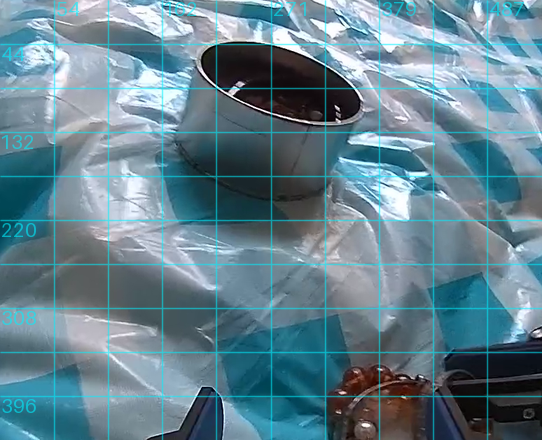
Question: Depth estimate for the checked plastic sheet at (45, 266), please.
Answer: 154 mm

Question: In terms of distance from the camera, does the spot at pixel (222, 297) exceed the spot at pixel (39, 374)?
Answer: yes

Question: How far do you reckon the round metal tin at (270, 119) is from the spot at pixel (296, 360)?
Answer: 109 mm

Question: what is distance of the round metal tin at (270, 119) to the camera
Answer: 199 mm

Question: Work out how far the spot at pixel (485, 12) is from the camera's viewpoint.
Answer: 709 mm

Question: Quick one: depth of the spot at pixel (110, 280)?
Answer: 160 mm

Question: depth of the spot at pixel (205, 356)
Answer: 157 mm

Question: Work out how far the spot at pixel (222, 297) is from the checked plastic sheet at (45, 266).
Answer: 74 mm

